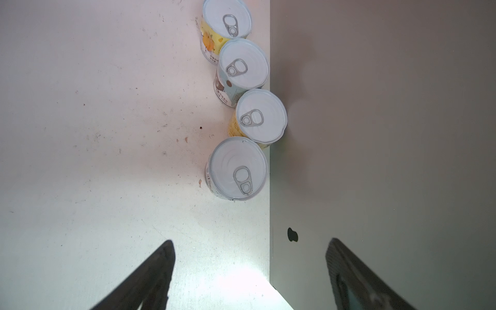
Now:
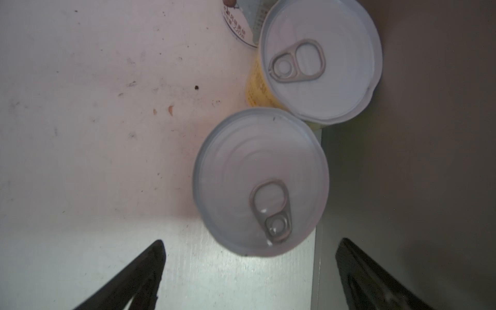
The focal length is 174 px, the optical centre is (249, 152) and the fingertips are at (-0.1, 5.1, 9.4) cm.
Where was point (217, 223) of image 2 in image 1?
[219, 185]
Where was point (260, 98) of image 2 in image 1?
[236, 132]
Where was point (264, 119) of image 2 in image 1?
[238, 141]
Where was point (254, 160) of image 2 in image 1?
[234, 158]
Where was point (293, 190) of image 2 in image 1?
[252, 172]
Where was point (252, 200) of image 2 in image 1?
[234, 175]
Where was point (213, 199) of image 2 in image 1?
[217, 175]
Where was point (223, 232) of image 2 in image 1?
[222, 189]
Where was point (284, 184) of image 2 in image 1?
[248, 169]
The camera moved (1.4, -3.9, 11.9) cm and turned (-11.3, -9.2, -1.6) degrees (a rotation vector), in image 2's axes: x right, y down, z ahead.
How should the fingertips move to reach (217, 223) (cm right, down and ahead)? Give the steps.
Same point in image 1: (219, 185)
Lens distortion: small
Corrected for the turn = (219, 185) rotated by (11.3, 9.2, 1.6) degrees = (247, 150)
Shift in y = 150 - 223 = -73 px
Pixels from centre = 150 - 152 = -2 px
Depth = (focal length × move down - pixels from centre × move ahead) / shift = (174 × (-3.9) - (-2) × 11.9) / (-73) = (-678.6 - (-23.8)) / (-73) = -654.8 / (-73) = 9.0 cm
Right of the camera ≈ -1.7 cm
Down from the camera ≈ 3.4 cm
From the fingertips = (right, down, depth) - fingertips = (-1.7, 3.4, 9.0) - (-0.1, 5.1, 9.4) = (-1.6, -1.7, -0.4) cm
Between the fingers? maybe
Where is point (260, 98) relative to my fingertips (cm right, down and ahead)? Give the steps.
Same point in image 1: (236, 132)
Lens distortion: small
Corrected for the turn = (236, 132) rotated by (11.3, 9.2, 1.6) degrees = (265, 96)
Shift in x = 265 - 260 = 5 px, too small to triangulate
Estimated depth ≈ 11.7 cm
Right of the camera ≈ 0.7 cm
Down from the camera ≈ -3.4 cm
From the fingertips = (right, down, depth) - fingertips = (0.7, -3.4, 11.7) - (-0.1, 5.1, 9.4) = (0.8, -8.5, 2.3) cm
Between the fingers? no
